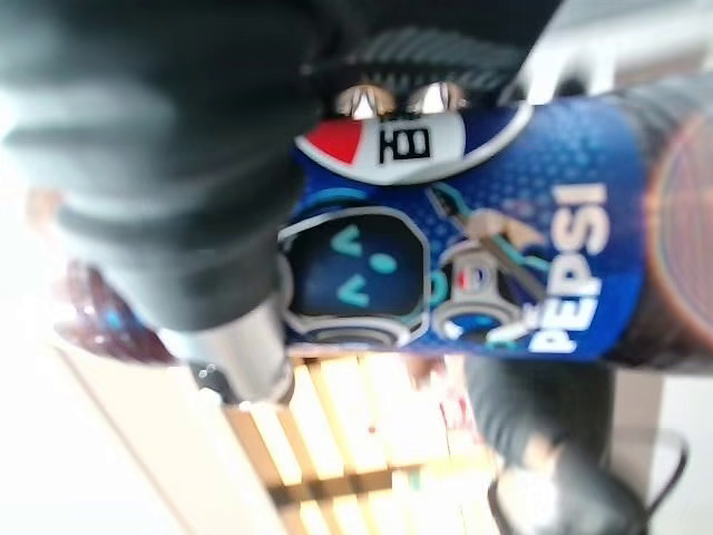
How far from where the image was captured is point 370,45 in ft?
0.221

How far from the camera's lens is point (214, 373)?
0.254 feet

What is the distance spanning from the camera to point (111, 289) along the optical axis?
84 millimetres

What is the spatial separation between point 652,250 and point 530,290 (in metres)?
0.024

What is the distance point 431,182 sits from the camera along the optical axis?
0.259 feet

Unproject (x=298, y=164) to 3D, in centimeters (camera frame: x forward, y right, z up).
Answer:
(6.5, -0.8, 2.2)

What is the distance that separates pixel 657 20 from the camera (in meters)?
0.249

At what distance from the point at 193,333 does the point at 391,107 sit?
2.81 inches

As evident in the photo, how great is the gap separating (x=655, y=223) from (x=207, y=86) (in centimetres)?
8.5

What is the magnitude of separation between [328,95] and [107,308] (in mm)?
74

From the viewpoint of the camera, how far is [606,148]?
2.80 inches

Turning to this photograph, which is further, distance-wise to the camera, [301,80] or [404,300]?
[404,300]

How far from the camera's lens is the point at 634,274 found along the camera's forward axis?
7.2cm

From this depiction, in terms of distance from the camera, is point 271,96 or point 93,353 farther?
point 93,353

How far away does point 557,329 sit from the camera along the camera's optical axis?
0.277 ft

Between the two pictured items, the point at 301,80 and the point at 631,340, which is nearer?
the point at 301,80

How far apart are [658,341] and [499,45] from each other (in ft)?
0.240

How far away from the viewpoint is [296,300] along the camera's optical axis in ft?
0.259

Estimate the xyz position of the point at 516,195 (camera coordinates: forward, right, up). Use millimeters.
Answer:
(72, 36, 18)

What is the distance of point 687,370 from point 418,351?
63mm

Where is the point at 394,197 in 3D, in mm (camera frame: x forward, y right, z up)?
(81, 13, 20)
